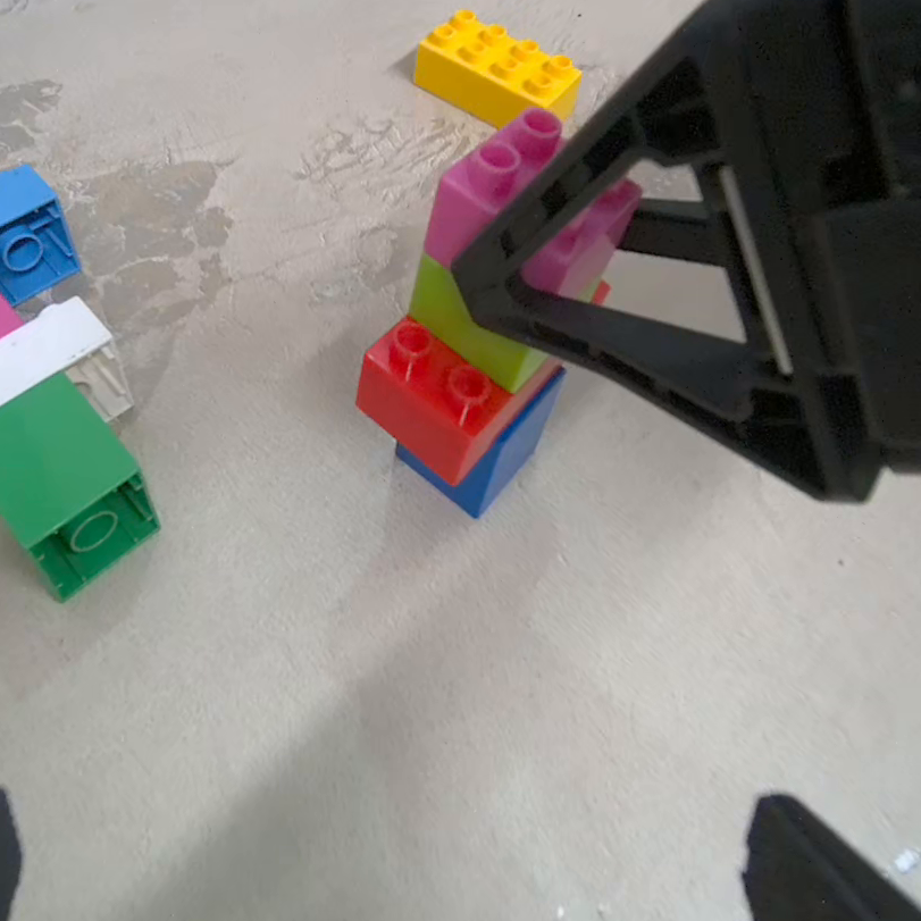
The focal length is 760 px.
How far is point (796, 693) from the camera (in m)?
0.200
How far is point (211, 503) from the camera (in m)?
0.218
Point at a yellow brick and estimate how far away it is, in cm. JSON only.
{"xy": [488, 70], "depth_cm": 31.7}
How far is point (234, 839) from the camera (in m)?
0.172
